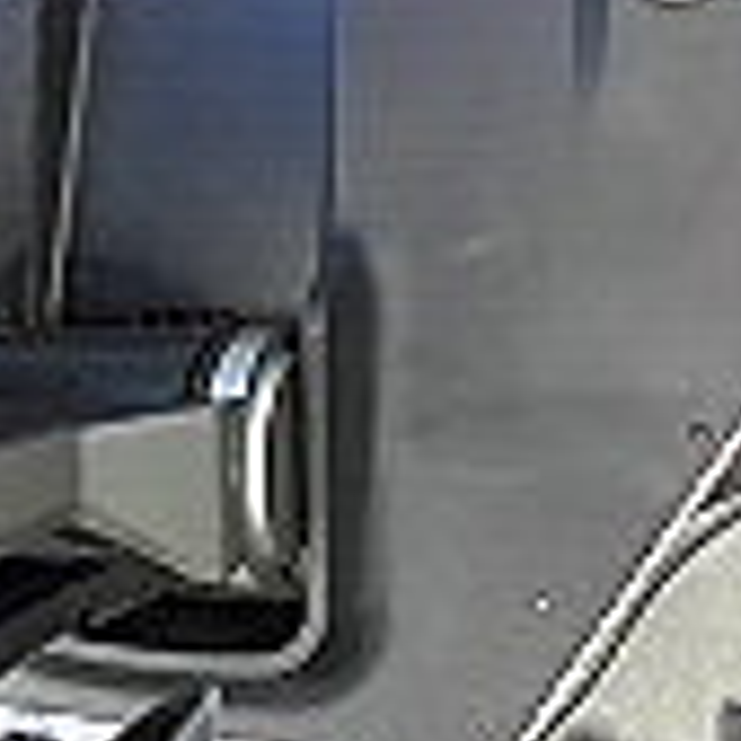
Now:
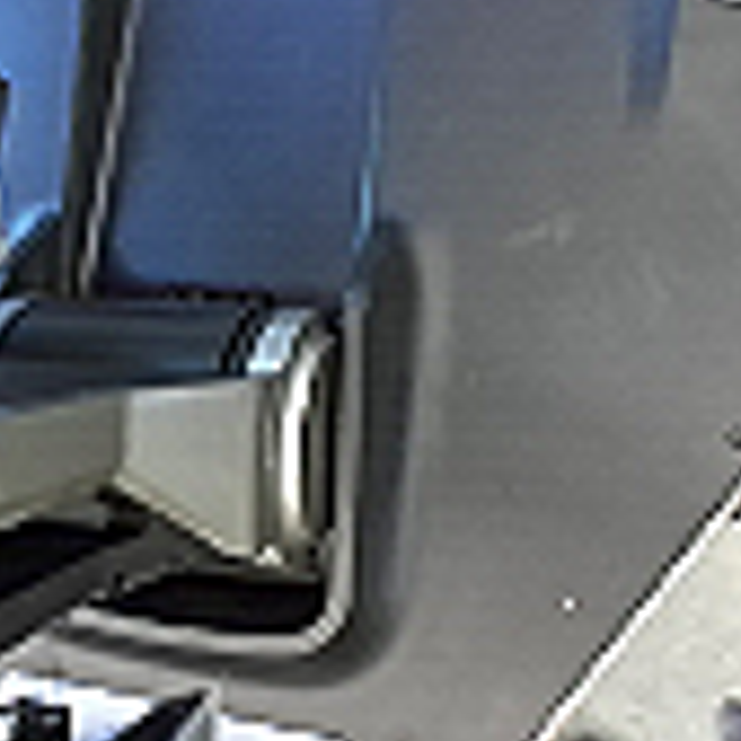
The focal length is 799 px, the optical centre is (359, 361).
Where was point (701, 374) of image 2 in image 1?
[658, 369]
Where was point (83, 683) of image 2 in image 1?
[68, 713]
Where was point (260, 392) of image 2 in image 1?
[219, 418]
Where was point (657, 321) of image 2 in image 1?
[611, 319]
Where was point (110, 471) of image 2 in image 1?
[68, 509]
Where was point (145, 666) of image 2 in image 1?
[127, 692]
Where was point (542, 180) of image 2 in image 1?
[491, 187]
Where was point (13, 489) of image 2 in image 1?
out of view
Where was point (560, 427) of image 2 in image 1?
[523, 429]
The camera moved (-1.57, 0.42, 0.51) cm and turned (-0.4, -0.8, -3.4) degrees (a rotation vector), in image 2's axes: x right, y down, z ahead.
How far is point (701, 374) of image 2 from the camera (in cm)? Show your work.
Match in image 1: (658, 369)
Lens distortion: small
Corrected for the turn = (658, 369) rotated by (0.4, 0.8, 3.4) degrees = (670, 382)
Parallax in x = 670 - 701 = -31 px
Pixels from centre = 670 - 359 = 311 px
Depth = (focal length × move right - pixels from centre × move ahead) / parallax = (799 × (-1.57) - 311 × 0.51) / (-31) = (-1254.43 - 158.61) / (-31) = -1413.04 / (-31) = 45.6 cm
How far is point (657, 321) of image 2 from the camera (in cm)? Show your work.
Match in image 1: (611, 319)
Lens distortion: small
Corrected for the turn = (611, 319) rotated by (0.4, 0.8, 3.4) degrees = (626, 329)
Parallax in x = 626 - 657 = -31 px
Pixels from centre = 626 - 359 = 267 px
Depth = (focal length × move right - pixels from centre × move ahead) / parallax = (799 × (-1.57) - 267 × 0.51) / (-31) = (-1254.43 - 136.17) / (-31) = -1390.6 / (-31) = 44.9 cm
